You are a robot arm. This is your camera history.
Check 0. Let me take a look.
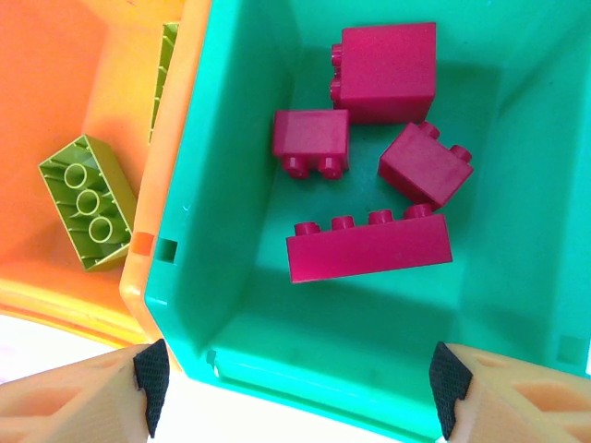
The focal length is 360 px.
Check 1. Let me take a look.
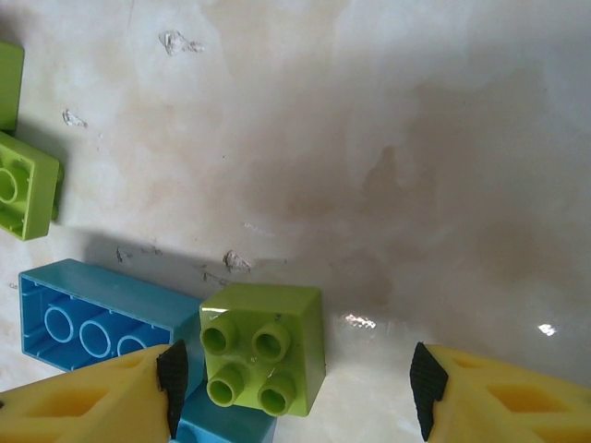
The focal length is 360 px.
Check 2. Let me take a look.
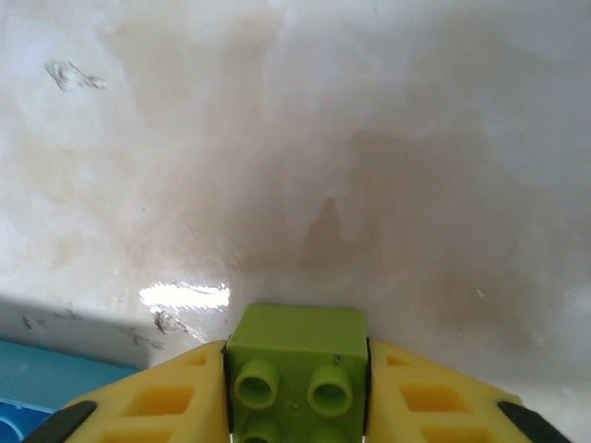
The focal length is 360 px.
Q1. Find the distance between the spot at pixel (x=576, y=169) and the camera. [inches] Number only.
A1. 3.1

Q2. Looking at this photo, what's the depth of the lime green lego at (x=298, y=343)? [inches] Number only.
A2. 3.2

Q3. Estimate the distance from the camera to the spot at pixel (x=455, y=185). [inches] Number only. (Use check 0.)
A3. 5.7

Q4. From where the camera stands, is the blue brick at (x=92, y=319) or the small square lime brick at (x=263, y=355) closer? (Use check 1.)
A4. small square lime brick

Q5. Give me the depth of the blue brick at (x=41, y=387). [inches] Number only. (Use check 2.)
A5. 3.8

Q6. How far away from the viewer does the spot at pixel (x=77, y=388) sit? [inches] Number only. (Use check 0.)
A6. 2.7

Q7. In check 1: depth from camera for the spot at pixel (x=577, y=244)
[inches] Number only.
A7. 3.4

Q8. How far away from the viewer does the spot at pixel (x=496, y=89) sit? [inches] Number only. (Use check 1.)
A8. 3.4

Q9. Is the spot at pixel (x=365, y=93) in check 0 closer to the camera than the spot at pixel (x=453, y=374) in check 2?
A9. no

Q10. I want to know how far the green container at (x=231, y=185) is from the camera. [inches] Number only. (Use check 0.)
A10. 5.3

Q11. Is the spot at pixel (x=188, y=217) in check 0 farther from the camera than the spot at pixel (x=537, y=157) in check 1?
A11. yes

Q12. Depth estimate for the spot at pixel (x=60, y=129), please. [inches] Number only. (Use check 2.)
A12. 3.8

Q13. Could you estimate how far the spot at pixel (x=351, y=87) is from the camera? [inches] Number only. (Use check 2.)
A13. 3.3

